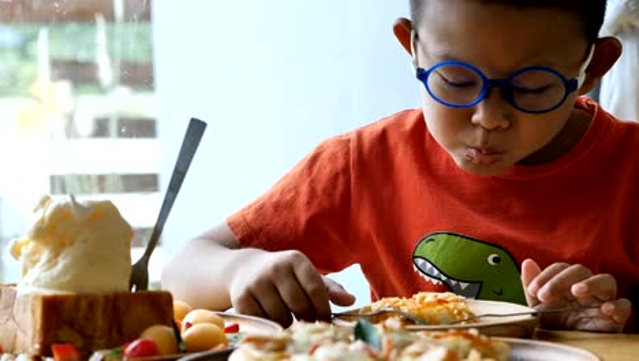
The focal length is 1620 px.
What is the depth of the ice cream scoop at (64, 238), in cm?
89.7
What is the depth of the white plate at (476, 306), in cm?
93.8
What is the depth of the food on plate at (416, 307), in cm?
96.6
